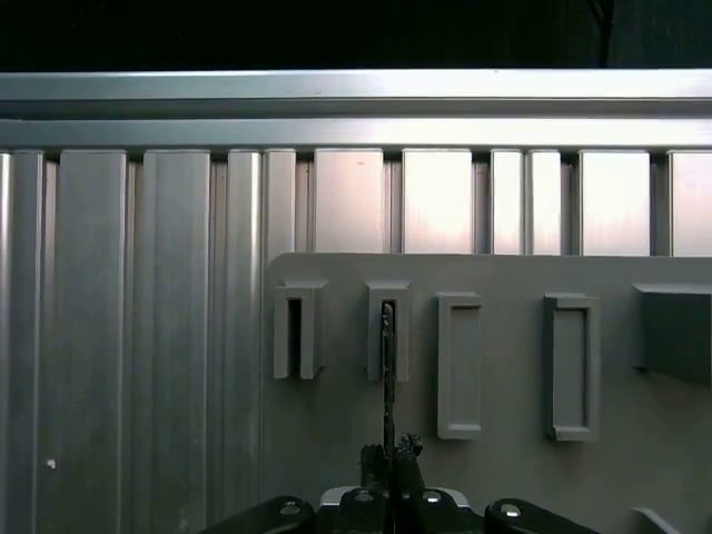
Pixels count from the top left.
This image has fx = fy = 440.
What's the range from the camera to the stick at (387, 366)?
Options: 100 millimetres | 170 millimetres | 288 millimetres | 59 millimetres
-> 170 millimetres
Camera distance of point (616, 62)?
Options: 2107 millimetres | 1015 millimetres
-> 1015 millimetres
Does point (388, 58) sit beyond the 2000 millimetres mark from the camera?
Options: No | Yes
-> No
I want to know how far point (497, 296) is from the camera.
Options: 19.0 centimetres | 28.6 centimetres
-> 19.0 centimetres
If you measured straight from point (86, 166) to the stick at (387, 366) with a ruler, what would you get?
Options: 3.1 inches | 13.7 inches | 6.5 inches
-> 6.5 inches
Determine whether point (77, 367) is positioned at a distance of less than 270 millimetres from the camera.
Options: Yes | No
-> Yes
